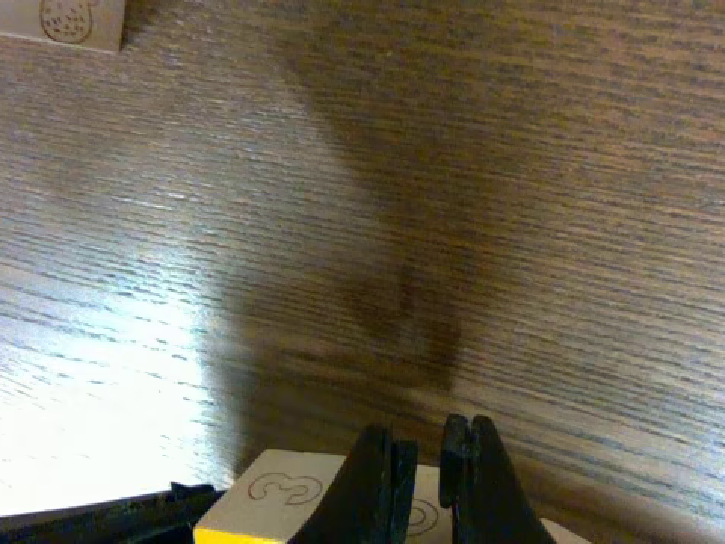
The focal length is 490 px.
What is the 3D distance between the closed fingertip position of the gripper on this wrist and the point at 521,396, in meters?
0.031

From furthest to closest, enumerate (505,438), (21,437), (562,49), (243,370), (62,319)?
(21,437) > (62,319) > (243,370) > (505,438) > (562,49)

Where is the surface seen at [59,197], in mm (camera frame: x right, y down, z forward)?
(-85, -21, 143)

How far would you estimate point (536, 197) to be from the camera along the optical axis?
0.308 feet

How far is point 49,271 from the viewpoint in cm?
15.2

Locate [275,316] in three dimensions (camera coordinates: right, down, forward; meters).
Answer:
(-0.021, 0.011, 0.124)

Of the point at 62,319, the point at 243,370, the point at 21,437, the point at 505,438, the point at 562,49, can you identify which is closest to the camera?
the point at 562,49

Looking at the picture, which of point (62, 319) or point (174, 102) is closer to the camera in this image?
point (174, 102)

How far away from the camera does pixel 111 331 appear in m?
0.148

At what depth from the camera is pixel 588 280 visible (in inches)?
3.71

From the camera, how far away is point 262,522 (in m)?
0.109

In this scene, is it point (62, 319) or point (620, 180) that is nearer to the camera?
point (620, 180)

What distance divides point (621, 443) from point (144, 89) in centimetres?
13.7

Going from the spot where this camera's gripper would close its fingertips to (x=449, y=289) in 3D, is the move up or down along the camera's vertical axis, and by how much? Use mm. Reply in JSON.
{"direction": "up", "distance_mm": 31}

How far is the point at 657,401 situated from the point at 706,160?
47mm

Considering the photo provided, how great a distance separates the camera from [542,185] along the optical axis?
93 millimetres

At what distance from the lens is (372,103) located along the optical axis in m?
0.102

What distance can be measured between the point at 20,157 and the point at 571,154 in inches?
5.81

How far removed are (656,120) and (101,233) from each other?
0.449 ft

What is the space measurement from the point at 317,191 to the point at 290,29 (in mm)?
34

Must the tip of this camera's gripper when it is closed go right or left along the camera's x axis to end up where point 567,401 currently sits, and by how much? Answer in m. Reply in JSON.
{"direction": "right", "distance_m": 0.037}

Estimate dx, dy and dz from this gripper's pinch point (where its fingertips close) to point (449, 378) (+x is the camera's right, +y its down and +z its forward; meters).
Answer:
(0.013, -0.010, 0.016)

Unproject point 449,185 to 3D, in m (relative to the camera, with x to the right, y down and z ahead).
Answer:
(0.018, -0.018, 0.100)

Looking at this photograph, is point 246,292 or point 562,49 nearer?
point 562,49

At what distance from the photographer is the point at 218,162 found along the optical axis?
0.120m

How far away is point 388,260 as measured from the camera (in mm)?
109
